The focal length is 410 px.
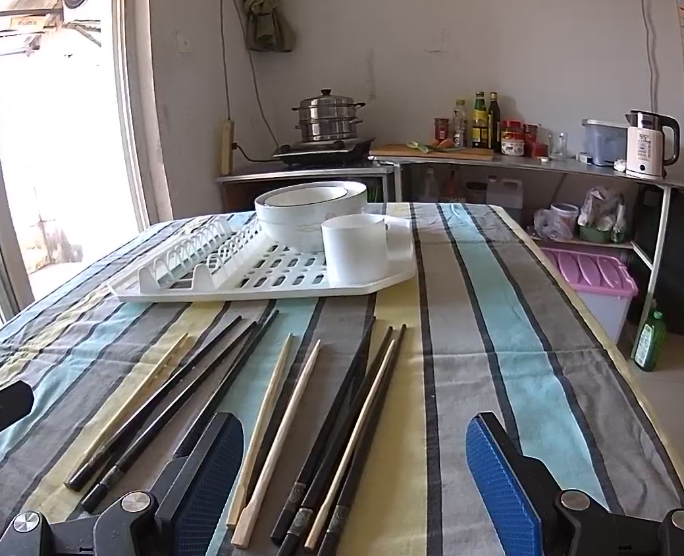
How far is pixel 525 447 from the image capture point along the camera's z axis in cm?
21.4

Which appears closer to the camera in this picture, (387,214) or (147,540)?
(147,540)

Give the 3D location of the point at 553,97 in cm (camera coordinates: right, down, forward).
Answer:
(90.5, -80.7, 146.5)

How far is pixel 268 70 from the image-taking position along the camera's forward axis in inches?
72.20

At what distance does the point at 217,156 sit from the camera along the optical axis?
1592 mm

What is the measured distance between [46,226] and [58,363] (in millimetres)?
3627

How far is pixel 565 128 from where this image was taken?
1494 millimetres

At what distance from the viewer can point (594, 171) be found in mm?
1183

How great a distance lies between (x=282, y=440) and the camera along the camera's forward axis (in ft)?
0.78

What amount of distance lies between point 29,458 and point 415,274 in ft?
1.41

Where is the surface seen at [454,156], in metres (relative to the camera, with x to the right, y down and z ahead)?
(0.383, -0.423, 1.321)

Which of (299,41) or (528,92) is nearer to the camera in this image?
(528,92)

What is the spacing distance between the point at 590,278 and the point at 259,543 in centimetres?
147.8

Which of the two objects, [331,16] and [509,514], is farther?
[331,16]

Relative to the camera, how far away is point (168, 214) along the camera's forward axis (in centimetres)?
142.7

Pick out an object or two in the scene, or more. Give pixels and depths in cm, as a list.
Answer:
- rack [281,276]: 47.7 cm
- chopsticks [321,438]: 23.7 cm
- bench [484,337]: 33.2 cm

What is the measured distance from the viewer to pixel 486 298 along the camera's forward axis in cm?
40.1

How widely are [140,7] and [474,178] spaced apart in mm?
1527
